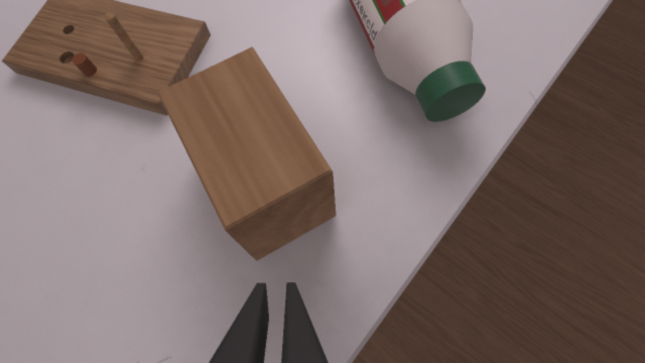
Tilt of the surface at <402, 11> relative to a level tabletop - 30 deg
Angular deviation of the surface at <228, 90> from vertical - 90 deg
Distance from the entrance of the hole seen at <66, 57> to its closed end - 0.4cm
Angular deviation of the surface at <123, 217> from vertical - 90 deg
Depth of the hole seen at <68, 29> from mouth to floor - 0.5cm
